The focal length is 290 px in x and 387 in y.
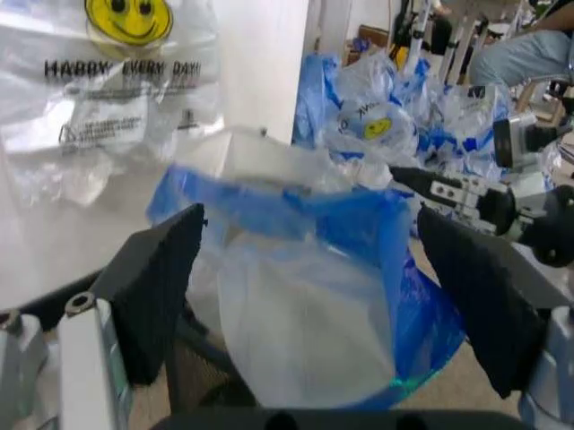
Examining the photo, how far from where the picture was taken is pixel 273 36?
2.285ft

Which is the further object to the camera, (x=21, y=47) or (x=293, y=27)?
(x=293, y=27)

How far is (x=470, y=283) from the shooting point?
0.097m

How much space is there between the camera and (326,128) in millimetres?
982

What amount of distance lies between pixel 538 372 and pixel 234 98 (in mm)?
654

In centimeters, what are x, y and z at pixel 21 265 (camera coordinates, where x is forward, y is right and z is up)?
(42.1, -38.7, -5.4)

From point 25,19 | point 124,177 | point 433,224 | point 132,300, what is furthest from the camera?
point 124,177

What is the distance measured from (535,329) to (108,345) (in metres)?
0.106

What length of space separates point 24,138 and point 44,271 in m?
0.182

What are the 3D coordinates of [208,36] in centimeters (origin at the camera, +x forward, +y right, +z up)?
(50.4, -13.4, 23.6)

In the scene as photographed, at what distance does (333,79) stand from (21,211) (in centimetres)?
100.1

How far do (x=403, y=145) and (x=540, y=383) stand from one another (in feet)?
3.064

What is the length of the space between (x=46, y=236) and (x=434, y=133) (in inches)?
41.99

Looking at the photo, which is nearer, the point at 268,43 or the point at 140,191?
the point at 140,191

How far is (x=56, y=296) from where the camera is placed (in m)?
0.474

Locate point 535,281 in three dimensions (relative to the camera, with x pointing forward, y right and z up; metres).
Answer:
(0.081, 0.070, -0.014)

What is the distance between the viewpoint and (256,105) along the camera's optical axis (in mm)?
721

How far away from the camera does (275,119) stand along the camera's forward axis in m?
0.799

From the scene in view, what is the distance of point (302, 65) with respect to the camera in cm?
104.8

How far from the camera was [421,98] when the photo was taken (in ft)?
3.546

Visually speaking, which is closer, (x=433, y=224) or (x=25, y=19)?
(x=433, y=224)

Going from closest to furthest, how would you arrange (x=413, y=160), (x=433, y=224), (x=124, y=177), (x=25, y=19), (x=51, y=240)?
1. (x=433, y=224)
2. (x=25, y=19)
3. (x=51, y=240)
4. (x=124, y=177)
5. (x=413, y=160)

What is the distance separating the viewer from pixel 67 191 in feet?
1.279
